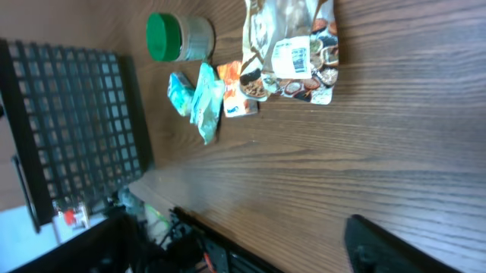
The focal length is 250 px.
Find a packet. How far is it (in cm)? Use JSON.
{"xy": [238, 106], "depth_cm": 33.2}
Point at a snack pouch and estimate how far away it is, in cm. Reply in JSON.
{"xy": [291, 50], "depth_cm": 23.4}
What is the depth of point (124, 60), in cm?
65.8
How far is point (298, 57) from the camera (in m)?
0.231
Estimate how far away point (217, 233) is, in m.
0.505
